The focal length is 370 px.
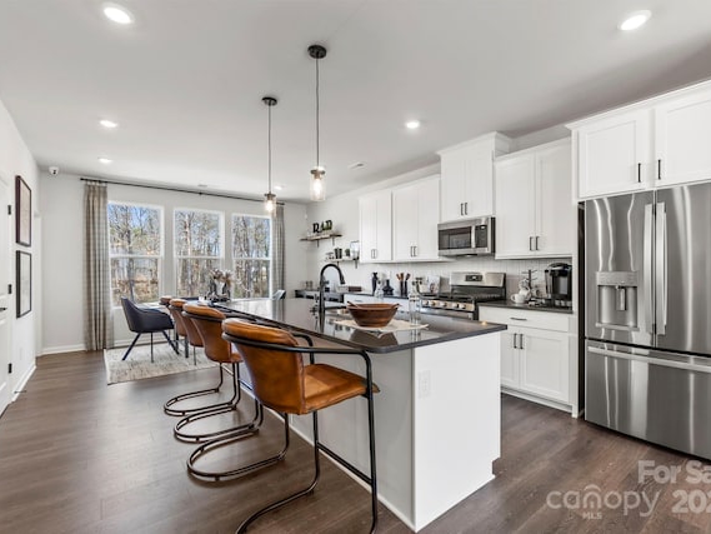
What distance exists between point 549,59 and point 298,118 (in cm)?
215

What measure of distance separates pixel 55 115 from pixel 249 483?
367 cm

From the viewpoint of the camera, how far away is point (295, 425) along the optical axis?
2841mm

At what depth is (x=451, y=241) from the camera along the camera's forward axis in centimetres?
441

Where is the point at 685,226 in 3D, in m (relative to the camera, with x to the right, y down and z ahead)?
(2.16, -0.26, 2.34)

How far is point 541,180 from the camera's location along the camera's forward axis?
11.6 ft

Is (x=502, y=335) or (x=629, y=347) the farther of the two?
(x=502, y=335)

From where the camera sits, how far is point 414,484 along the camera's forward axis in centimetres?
172

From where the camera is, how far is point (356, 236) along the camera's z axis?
6671mm

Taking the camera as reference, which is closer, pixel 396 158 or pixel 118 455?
pixel 118 455

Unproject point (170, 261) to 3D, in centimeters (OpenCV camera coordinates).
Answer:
(-319, -9, 650)

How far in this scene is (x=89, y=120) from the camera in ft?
11.9

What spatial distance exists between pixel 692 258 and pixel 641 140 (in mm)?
922

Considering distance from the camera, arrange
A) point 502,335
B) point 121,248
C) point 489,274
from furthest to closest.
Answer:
1. point 121,248
2. point 489,274
3. point 502,335

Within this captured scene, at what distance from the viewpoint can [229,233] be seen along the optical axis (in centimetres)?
706

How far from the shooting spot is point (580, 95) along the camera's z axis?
3.06 metres

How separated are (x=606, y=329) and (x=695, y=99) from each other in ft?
5.41

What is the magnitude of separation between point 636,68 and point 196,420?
4296 mm

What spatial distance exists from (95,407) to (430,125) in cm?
410

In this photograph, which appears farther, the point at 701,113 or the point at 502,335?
the point at 502,335

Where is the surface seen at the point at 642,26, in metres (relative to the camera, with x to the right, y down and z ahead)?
(1.73, -1.44, 2.16)

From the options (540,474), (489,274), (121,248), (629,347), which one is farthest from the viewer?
(121,248)

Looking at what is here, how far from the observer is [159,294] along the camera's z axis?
6.44 meters
